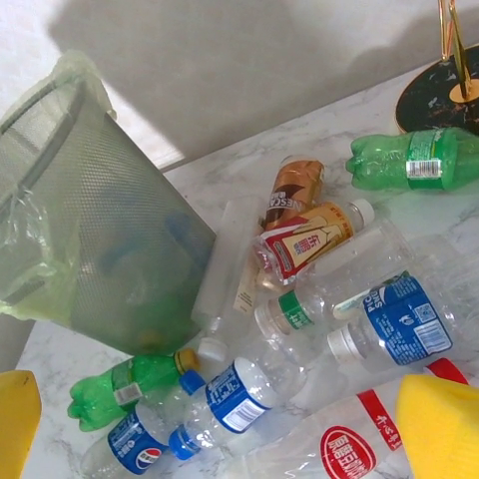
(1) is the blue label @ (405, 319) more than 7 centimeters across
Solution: No.
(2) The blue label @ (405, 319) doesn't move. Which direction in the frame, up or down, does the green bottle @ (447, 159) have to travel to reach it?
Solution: Down.
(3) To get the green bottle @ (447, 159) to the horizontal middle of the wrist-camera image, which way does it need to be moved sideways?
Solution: Left.
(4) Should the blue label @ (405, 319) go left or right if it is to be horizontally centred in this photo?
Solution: Left.
